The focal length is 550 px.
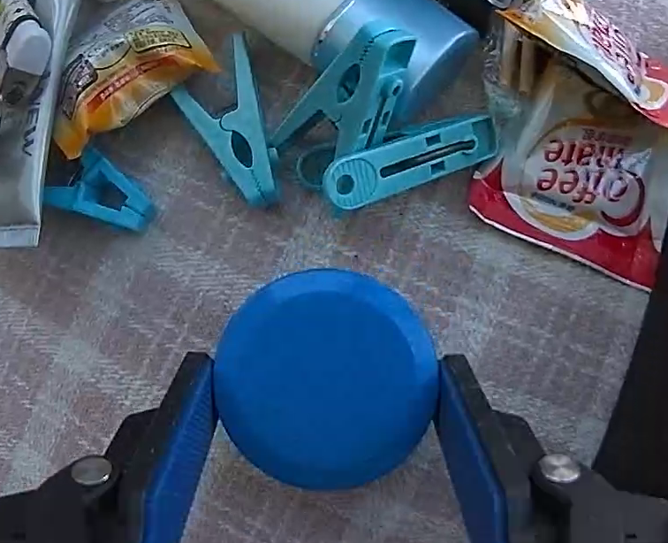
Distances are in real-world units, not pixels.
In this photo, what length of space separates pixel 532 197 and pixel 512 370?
0.157ft

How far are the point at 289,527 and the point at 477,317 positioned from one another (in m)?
0.076

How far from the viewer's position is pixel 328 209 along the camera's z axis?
14.9 cm

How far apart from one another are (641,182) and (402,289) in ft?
0.258

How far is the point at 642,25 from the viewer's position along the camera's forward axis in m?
0.154

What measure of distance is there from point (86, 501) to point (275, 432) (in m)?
0.044

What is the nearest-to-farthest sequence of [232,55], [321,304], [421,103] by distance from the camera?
1. [321,304]
2. [421,103]
3. [232,55]

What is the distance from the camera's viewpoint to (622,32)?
0.154 m

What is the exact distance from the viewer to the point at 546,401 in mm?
138

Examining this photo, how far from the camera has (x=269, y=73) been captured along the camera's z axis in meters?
0.157

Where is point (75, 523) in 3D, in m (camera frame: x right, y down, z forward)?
(-0.035, 0.035, 0.063)

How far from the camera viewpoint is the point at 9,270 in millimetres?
151

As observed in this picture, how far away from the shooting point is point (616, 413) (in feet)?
0.435

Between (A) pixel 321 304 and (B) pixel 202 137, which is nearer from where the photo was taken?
(A) pixel 321 304

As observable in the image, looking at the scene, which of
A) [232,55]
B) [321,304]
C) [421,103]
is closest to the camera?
[321,304]

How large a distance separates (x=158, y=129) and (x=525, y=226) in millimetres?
111

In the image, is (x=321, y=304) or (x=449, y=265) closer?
(x=321, y=304)

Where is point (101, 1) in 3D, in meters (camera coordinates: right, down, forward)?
(-0.083, -0.095, 0.164)

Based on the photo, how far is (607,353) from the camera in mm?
139

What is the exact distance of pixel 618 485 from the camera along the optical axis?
114 mm

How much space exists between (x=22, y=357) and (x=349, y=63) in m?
0.127

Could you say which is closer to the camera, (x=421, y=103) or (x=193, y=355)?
(x=193, y=355)

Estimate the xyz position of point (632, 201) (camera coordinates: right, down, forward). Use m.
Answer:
(0.087, -0.019, 0.141)
